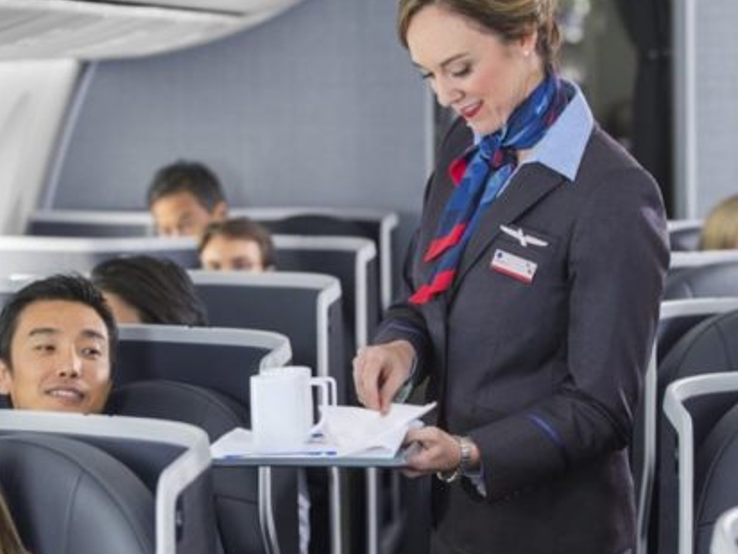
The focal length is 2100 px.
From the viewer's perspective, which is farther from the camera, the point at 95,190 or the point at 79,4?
the point at 95,190

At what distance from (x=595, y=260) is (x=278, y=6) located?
19.1 feet

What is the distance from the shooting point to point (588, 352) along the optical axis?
3.21 m

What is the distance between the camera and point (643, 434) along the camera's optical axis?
522 centimetres

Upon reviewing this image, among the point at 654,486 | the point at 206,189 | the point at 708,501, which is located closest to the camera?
the point at 708,501

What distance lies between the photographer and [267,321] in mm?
5814

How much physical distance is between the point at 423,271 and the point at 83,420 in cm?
62

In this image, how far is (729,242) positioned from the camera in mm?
7365

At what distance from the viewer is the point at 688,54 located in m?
9.46

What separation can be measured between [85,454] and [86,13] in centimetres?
285

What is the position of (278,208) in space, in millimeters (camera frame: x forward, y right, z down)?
(9554, -412, -310)

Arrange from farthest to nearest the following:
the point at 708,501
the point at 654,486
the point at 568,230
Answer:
the point at 654,486
the point at 708,501
the point at 568,230

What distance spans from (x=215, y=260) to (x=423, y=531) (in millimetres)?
1279

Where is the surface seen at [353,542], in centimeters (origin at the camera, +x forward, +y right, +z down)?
(645, -5, 82)

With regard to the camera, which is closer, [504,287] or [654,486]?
[504,287]

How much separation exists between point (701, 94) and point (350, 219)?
1739 millimetres

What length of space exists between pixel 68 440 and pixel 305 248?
13.2ft

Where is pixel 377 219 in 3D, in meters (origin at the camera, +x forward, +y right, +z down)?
(9.09, 0.03, -0.25)

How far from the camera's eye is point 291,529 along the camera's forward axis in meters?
4.34

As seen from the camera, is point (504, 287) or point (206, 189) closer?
point (504, 287)

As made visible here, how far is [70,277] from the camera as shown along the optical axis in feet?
15.1

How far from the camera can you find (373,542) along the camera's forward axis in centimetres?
632

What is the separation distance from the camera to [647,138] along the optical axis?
384 inches
